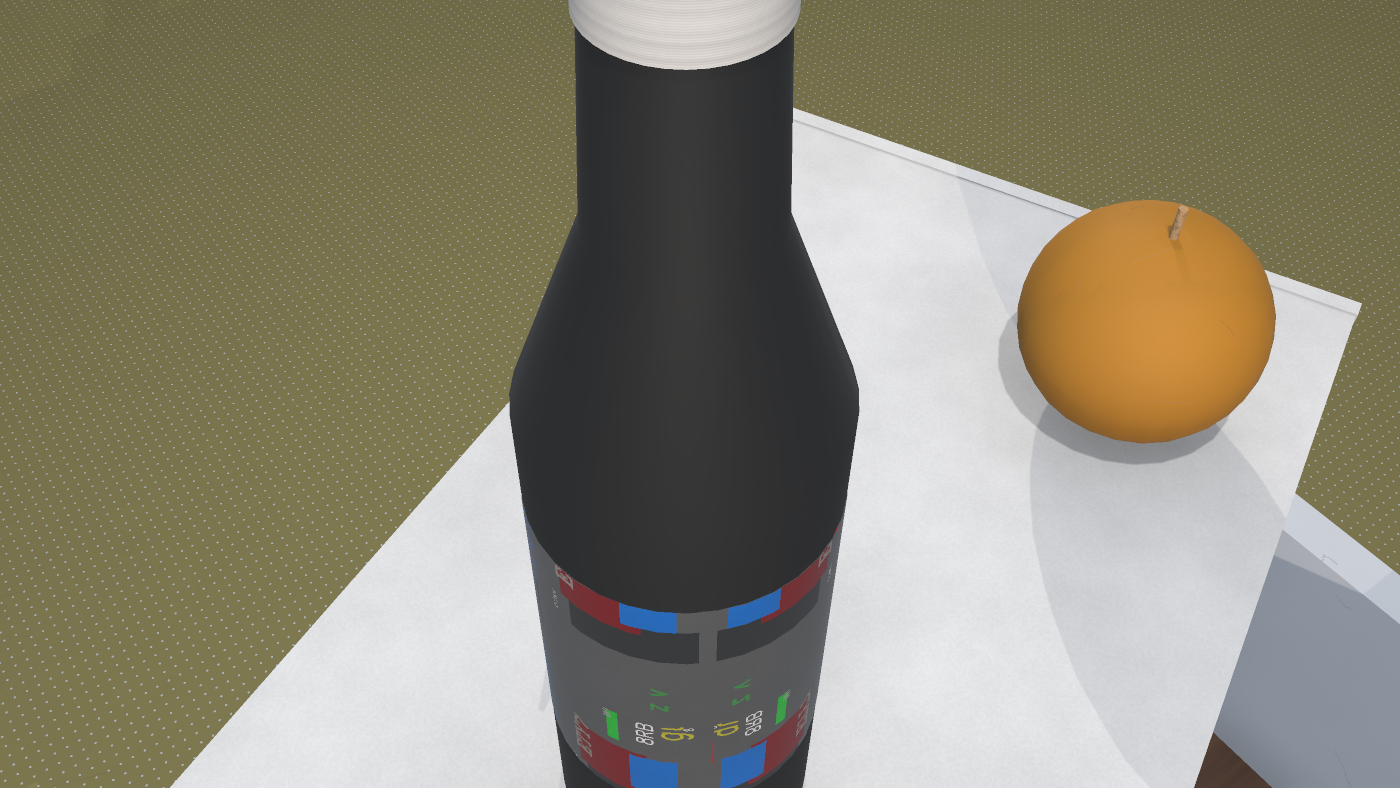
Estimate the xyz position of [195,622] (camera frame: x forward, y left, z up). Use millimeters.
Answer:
(1791, 670, -304)

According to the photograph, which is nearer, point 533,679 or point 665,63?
point 665,63

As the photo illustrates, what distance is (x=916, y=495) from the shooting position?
0.390 meters

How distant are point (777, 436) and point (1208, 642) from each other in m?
0.203

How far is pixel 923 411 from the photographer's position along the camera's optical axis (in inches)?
16.18

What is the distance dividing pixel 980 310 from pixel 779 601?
0.747ft

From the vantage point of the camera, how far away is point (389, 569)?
37.1cm

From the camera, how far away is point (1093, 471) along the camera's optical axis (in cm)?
39.6

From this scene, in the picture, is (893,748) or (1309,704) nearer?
(893,748)

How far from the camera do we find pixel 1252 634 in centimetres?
60.8

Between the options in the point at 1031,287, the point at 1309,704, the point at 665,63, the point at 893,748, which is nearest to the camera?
the point at 665,63

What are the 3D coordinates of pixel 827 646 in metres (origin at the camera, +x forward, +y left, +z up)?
(0.356, -0.034, -0.067)

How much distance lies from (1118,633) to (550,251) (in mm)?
1974

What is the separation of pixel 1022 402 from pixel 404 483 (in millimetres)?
1627

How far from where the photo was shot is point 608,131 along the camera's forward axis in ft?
0.578

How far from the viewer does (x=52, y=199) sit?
92.61 inches

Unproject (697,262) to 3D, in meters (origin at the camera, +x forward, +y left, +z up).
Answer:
(0.188, 0.000, 0.018)

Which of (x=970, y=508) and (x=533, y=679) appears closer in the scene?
(x=533, y=679)

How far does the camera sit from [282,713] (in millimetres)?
342

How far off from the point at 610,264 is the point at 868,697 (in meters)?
0.190

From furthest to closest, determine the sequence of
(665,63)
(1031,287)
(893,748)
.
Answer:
(1031,287) → (893,748) → (665,63)

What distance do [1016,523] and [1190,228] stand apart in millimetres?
94

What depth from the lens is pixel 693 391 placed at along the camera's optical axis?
0.199m
